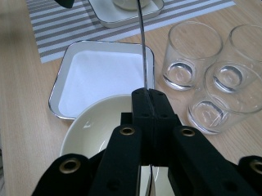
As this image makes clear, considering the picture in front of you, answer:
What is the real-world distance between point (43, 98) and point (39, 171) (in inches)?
4.33

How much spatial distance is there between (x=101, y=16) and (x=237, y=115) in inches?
12.86

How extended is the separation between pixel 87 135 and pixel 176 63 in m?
0.149

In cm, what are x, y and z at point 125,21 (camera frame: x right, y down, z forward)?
(-1.1, -15.4, 35.6)

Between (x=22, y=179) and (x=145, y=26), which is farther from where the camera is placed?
(x=145, y=26)

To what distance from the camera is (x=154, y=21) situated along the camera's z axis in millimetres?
379

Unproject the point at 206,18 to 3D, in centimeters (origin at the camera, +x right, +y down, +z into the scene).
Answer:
(16.6, -17.5, 38.7)

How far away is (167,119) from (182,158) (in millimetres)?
23

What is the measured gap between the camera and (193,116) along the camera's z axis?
24.5 cm

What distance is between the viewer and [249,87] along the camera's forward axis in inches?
8.66

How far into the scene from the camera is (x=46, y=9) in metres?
0.391

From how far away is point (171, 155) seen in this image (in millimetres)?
81

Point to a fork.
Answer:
(143, 49)

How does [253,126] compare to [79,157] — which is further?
[253,126]

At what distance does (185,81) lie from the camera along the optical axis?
0.875ft

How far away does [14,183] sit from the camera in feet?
0.728

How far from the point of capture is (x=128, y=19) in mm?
354

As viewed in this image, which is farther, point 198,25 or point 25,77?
point 25,77
